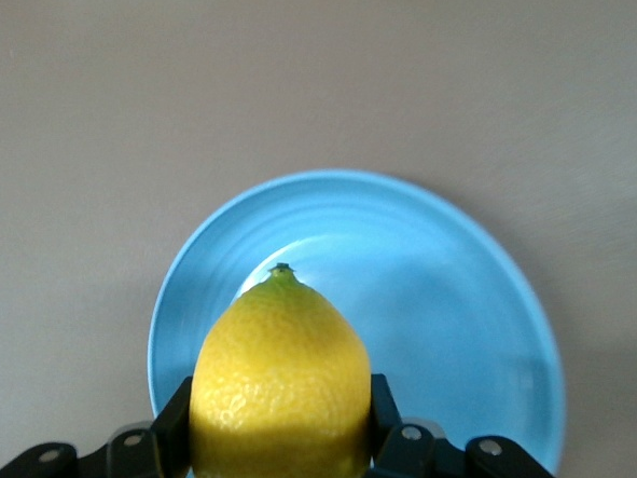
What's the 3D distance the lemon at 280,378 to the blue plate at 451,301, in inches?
3.8 in.

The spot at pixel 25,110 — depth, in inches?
11.0 in.

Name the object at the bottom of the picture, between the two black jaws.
a lemon

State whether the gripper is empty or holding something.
holding something

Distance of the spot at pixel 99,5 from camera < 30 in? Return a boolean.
True

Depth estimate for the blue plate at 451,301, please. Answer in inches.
7.2 in.

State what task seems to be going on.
moving a lemon to or from a plate

